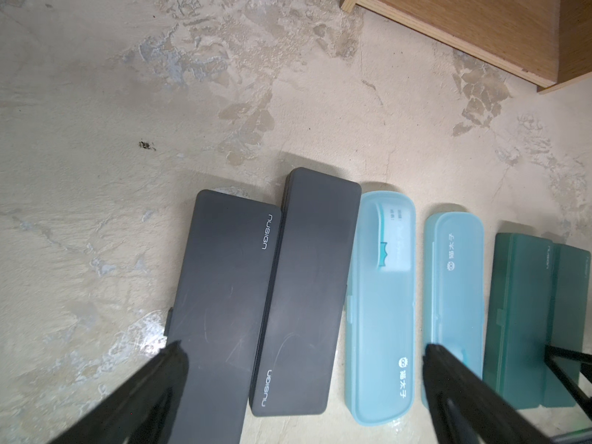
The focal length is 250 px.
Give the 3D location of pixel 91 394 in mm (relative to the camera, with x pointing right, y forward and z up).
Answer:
(-154, 197, -122)

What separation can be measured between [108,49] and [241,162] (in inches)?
4.95

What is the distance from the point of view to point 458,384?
7.5 cm

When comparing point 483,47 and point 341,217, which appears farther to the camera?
point 483,47

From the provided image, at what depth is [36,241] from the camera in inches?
7.37

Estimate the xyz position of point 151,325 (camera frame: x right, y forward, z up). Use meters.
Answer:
(-0.115, 0.208, -0.077)

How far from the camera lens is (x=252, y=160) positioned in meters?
0.227

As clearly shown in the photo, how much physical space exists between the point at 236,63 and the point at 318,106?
82 mm

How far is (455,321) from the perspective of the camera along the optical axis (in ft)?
0.892

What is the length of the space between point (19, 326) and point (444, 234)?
0.372 metres

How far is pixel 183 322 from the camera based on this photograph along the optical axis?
0.622 ft

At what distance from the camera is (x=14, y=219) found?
0.604 ft

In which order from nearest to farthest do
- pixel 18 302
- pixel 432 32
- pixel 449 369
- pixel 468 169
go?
pixel 449 369, pixel 18 302, pixel 432 32, pixel 468 169

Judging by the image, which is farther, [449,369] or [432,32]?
[432,32]

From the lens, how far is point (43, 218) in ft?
0.617

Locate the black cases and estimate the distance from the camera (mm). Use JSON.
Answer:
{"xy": [225, 289], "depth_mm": 197}

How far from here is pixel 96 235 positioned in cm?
19.7

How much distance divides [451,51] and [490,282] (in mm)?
276
